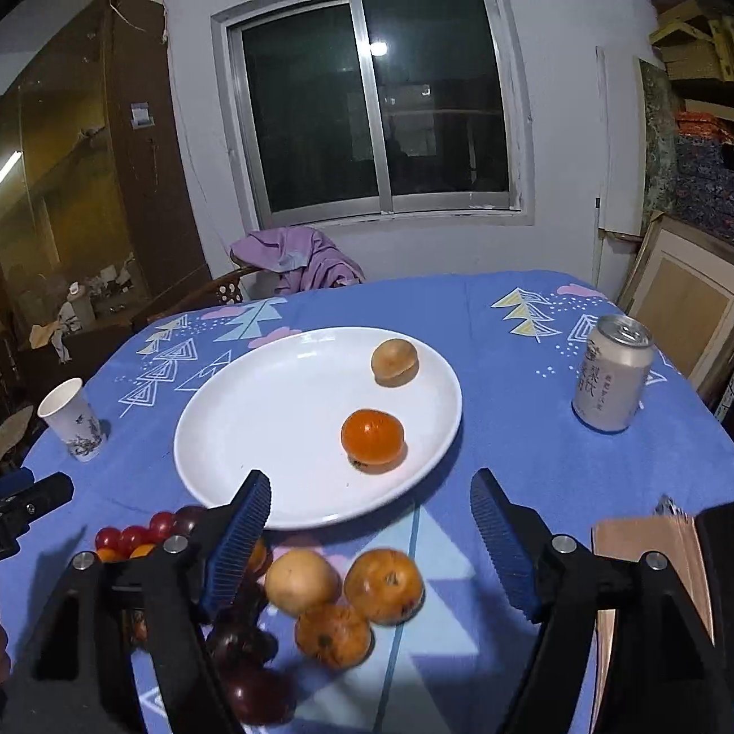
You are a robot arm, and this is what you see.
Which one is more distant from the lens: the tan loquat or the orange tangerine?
The tan loquat is the more distant one.
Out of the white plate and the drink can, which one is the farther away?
The white plate, by depth.
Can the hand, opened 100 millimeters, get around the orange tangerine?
yes
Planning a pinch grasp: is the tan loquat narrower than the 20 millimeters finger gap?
no
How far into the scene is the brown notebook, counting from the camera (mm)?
172 millimeters, roughly.
